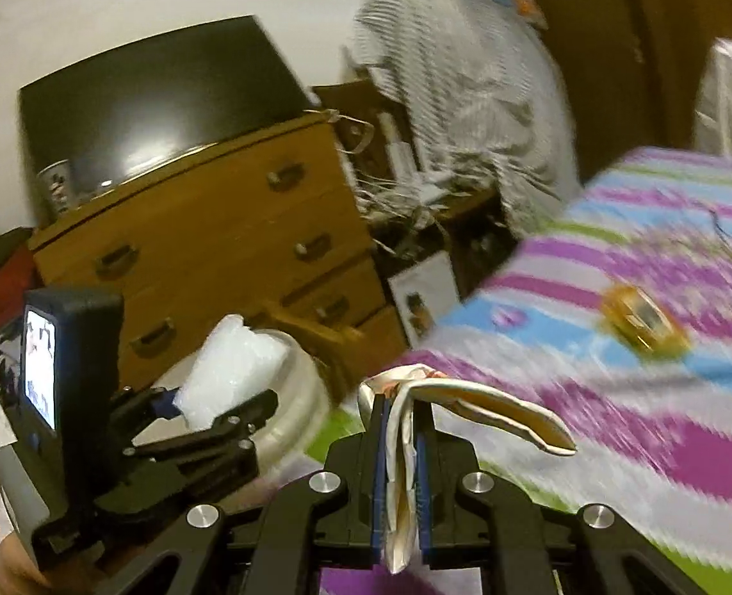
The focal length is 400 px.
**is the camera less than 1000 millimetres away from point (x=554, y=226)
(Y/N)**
Y

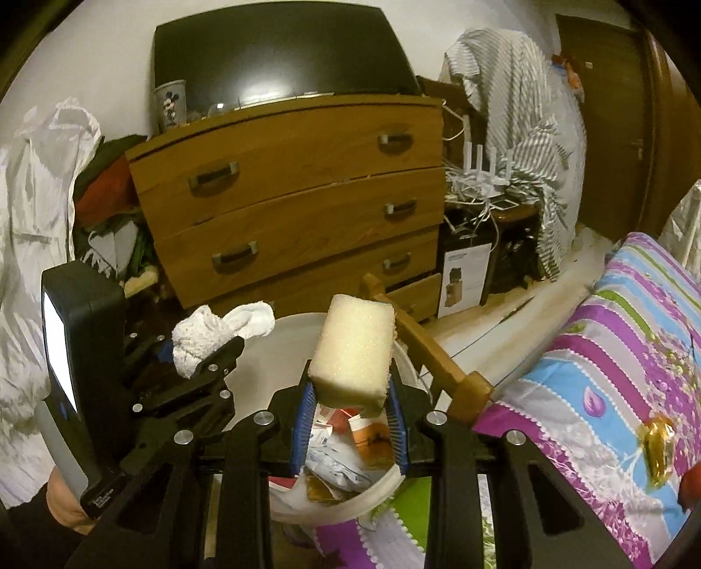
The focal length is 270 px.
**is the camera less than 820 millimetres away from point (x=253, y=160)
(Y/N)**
Y

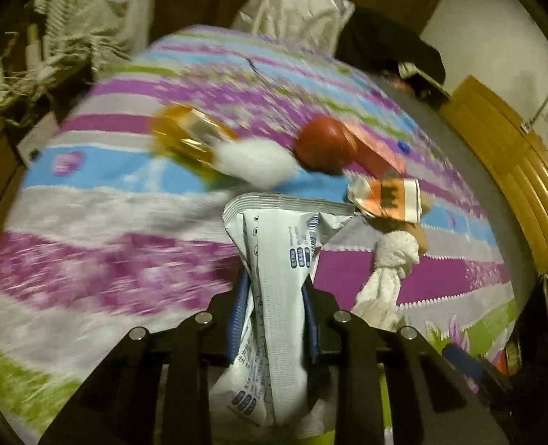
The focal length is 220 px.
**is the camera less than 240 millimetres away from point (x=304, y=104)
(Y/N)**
N

